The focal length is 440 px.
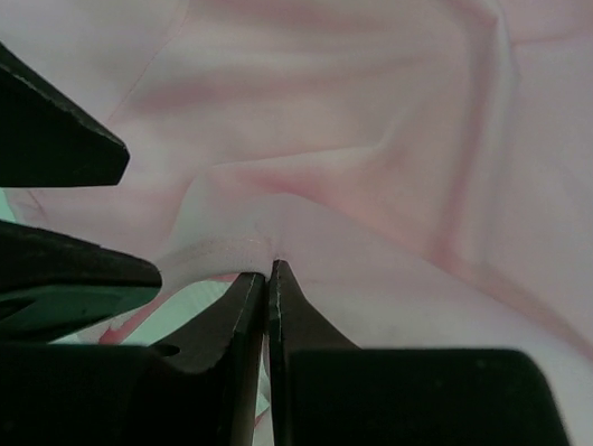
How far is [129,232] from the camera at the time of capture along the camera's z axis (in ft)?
0.790

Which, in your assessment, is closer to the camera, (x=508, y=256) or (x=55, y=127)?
(x=55, y=127)

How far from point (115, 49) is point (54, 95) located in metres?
0.167

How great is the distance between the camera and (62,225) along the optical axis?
24.5cm

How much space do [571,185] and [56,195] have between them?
27.4cm

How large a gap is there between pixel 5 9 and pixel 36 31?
0.024m

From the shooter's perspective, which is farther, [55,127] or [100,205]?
[100,205]

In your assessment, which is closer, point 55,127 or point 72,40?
point 55,127

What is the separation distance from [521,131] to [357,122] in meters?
0.082

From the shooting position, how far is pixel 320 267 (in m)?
0.222

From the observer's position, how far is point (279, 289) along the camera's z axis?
0.373 feet

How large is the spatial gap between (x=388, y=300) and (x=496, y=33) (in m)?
0.145

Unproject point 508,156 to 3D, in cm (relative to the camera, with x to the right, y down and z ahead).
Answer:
(10.6, -3.3, 22.0)

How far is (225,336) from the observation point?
84 millimetres

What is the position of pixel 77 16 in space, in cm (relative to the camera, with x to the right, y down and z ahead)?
(-12.3, -11.6, 24.1)

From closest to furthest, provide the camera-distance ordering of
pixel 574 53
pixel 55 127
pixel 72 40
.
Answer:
pixel 55 127
pixel 574 53
pixel 72 40

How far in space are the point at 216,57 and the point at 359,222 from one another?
11.7 cm

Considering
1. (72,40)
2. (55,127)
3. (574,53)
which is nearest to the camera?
(55,127)

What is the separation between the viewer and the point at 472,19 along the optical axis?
22.0 centimetres

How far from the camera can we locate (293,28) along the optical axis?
229 millimetres

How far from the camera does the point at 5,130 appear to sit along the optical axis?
9.2 centimetres

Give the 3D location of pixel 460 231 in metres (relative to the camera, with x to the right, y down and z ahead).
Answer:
(0.083, 0.004, 0.224)

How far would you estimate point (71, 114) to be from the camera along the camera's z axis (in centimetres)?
9.7
